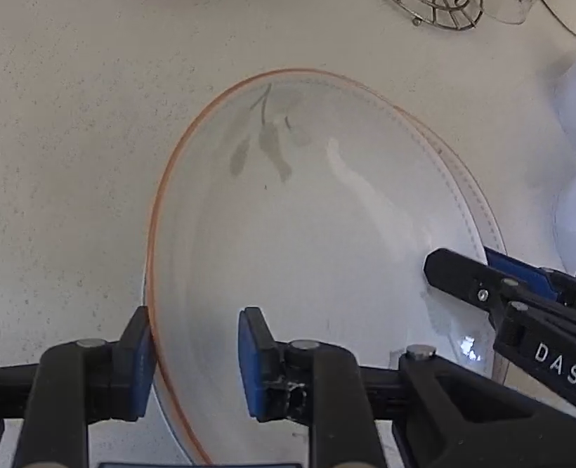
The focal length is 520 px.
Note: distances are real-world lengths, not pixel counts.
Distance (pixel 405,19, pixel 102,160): 242 millimetres.
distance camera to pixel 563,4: 477 millimetres.
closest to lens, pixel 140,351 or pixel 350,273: Pixel 140,351.
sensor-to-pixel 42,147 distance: 204 millimetres.
